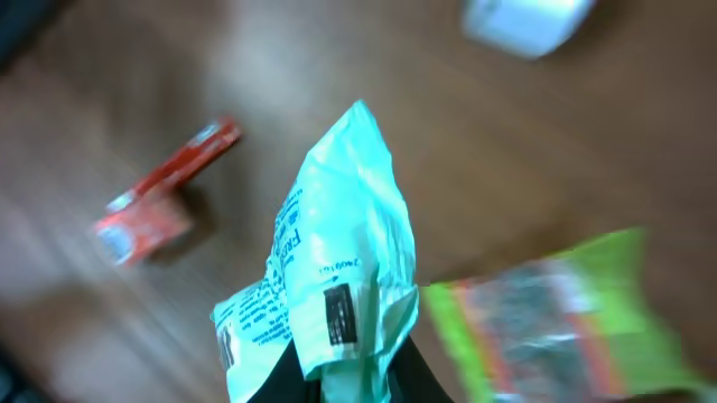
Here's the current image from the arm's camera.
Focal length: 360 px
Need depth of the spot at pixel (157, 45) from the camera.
409 mm.

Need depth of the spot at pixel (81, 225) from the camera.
377 mm.

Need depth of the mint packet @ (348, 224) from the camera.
78 mm.

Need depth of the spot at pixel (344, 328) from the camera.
65 mm.

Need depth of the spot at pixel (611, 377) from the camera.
273 mm.

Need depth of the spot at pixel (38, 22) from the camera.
431 mm.

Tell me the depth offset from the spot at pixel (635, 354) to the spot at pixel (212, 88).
124 mm.

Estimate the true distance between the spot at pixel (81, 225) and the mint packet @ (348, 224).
414 mm.

